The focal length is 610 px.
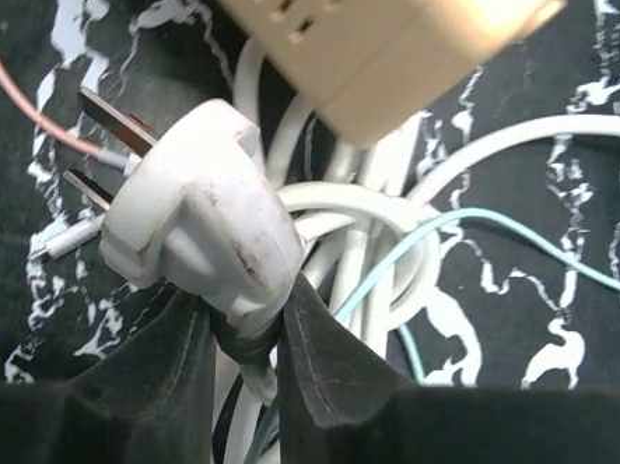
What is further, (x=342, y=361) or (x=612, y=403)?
(x=342, y=361)

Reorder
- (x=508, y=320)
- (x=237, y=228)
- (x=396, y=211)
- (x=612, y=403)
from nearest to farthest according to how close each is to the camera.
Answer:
(x=612, y=403), (x=237, y=228), (x=396, y=211), (x=508, y=320)

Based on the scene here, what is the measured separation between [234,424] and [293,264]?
10.2cm

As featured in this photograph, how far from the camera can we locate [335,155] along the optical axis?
193 millimetres

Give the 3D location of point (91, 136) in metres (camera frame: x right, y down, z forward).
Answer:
(-0.073, -0.032, 0.195)

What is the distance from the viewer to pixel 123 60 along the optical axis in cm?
19.8

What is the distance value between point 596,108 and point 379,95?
5.69 inches

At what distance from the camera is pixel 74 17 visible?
0.20 meters

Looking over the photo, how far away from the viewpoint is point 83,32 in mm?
195

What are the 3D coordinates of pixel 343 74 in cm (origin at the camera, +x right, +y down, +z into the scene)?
(0.7, -3.4, 13.2)

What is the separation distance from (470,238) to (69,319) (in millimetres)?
141

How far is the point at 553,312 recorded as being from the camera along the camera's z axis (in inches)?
9.07

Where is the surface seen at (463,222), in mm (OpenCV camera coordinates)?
(55, -4, 224)

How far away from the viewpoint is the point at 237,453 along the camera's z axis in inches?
7.57

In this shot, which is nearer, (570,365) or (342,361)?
(342,361)

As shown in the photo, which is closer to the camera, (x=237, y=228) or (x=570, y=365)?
(x=237, y=228)

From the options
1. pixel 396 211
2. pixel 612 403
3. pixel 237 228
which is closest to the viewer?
pixel 612 403

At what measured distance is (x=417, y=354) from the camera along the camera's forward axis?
217mm

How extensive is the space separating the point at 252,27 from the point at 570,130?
134mm

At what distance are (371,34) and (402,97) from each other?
0.01 meters

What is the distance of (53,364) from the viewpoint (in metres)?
0.19

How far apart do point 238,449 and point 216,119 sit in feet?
0.42

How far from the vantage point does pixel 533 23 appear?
11.8 centimetres
